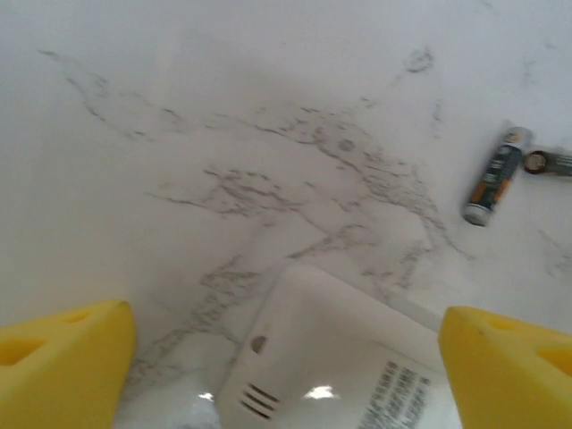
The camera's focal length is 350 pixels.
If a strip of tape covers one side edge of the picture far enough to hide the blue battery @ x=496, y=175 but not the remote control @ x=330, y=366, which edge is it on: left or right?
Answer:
Right
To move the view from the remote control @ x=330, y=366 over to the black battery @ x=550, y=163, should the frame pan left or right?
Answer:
Right
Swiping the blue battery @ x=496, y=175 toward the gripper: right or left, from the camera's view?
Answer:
Left
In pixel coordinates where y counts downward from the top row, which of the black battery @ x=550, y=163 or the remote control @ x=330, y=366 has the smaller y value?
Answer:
The black battery
